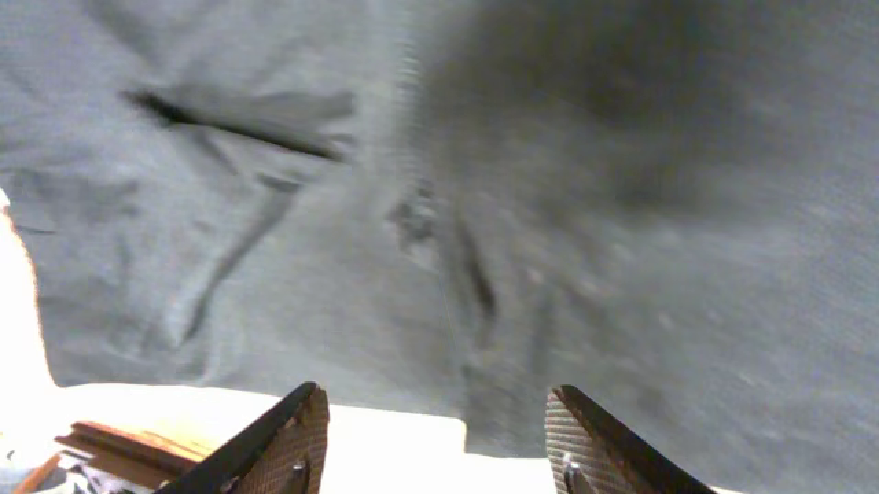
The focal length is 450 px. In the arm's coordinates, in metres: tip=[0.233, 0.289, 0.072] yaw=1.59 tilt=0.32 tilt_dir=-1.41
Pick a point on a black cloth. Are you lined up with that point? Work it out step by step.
Black cloth: pixel (441, 206)
Where the gripper would land: (506, 243)
Offset right in the image ≈ -0.025 m
Offset up in the image ≈ 0.011 m
Image right, in the arm's axes = (cos(yaw), sin(yaw)) = (cos(1.59), sin(1.59)) = (-0.019, 1.000)
Image up, in the arm's axes = (-sin(yaw), cos(yaw)) = (-1.000, -0.019)
Move = offset right × image right + offset up × image up = -0.025 × (-0.019, 1.000) + 0.011 × (-1.000, -0.019) = (-0.011, -0.025) m
Target = tip + move = (0.233, 0.289) + (-0.011, -0.025) = (0.222, 0.264) m
Distance to move = √((-0.011)² + (-0.025)²) = 0.027 m
Lined up (within 0.02 m)? 0.027 ≥ 0.02, so no
